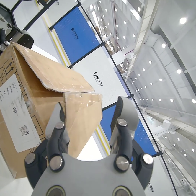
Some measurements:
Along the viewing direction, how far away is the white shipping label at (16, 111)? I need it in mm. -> Roughly 118 mm from the viewpoint.
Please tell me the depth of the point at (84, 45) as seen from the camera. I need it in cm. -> Close to 233.7 cm.
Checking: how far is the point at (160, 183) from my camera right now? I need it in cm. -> About 196.0 cm.
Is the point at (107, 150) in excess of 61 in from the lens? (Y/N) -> Y
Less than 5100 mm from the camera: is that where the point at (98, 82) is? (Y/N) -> Y
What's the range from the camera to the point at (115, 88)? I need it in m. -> 2.269 m.
